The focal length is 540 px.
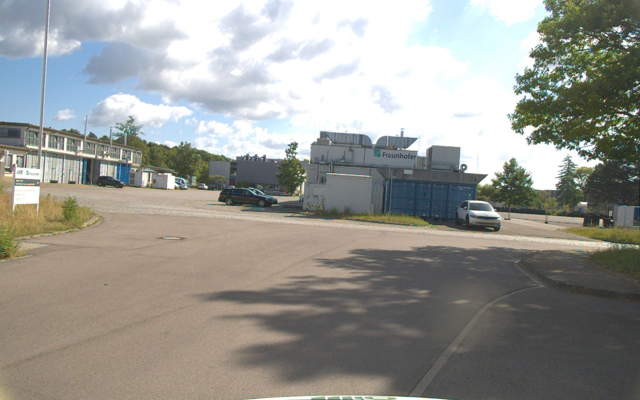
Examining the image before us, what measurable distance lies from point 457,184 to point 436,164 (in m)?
6.17

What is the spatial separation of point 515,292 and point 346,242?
21.6 feet

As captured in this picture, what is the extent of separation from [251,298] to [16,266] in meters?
4.03

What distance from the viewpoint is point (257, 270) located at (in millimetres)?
9585

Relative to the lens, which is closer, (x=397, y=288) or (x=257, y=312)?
(x=257, y=312)

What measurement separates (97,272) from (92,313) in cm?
268

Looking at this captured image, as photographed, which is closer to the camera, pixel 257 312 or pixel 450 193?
pixel 257 312

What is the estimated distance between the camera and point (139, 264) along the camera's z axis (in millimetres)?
9366

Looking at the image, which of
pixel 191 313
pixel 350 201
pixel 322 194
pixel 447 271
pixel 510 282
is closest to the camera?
pixel 191 313

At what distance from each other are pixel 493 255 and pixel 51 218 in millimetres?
13290

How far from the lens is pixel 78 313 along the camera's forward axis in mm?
5830

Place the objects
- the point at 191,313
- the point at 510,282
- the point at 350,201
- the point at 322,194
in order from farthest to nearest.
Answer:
the point at 322,194 → the point at 350,201 → the point at 510,282 → the point at 191,313

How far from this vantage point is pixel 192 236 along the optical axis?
1444cm

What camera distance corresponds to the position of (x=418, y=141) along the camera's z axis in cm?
4281

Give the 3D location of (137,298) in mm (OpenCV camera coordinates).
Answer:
(-2344, 1209, 6734)

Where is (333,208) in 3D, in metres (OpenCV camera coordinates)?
(0.56, 0.74, 35.14)

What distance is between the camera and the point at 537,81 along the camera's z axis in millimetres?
18502

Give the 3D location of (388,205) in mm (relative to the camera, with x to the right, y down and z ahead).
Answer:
(4332, 576, 36899)

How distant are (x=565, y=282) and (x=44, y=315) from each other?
8.27 m

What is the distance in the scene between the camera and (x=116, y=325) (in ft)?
18.2

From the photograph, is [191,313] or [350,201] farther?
[350,201]

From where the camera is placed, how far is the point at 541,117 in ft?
59.2

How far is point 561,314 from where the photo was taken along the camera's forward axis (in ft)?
24.5
